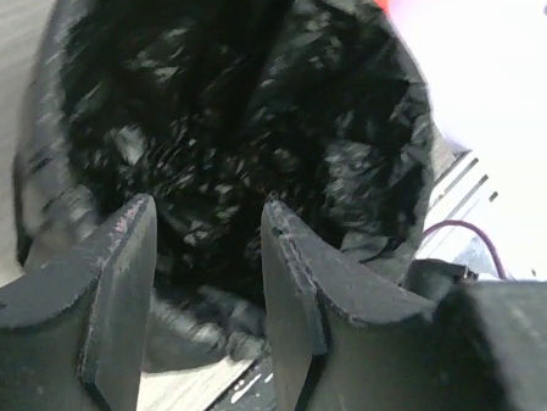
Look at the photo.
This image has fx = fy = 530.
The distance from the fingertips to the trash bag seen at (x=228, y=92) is 11.6 inches.
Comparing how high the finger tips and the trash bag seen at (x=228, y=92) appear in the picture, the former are lower.
